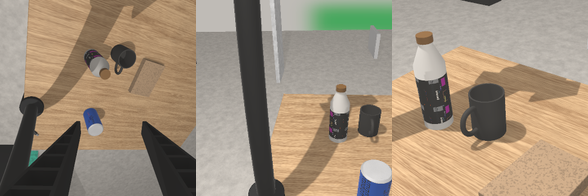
**Question:** Could you work out the distance between the mug at (124, 58) and the surface at (140, 159) (inches)?
**Answer:** 85.1 inches

**Question:** Could you check which is nearer to the camera, the can at (93, 122) or the surface at (120, 95)?
**Answer:** the can at (93, 122)

**Question:** The surface at (179, 41) is how far from the camera (inches)?
**Answer:** 25.0 inches

**Question:** Quick one: the box at (146, 78) or the bottle at (97, 64), which is farther out from the camera?
**Answer:** the box

**Question:** Range to the mug at (124, 58) (inches)?
**Answer:** 23.6 inches

